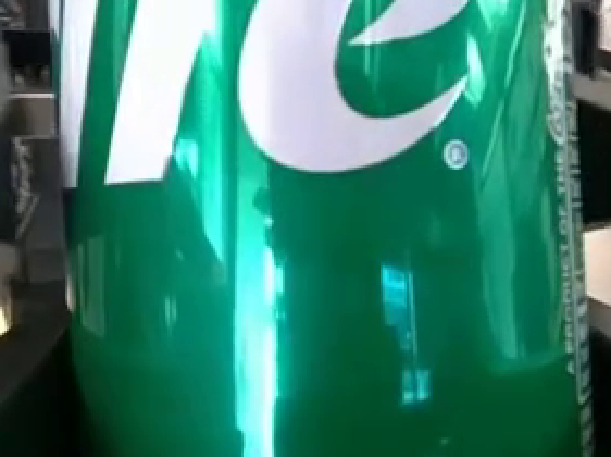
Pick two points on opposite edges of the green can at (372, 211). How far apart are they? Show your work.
Physical span ≈ 5.8 cm
Endpoints: (68, 227), (574, 201)
Span in the image = √((574 − 68)² + (227 − 201)²) = 507 px
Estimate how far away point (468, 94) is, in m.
0.072
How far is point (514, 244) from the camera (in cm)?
7.3
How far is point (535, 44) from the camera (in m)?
0.075
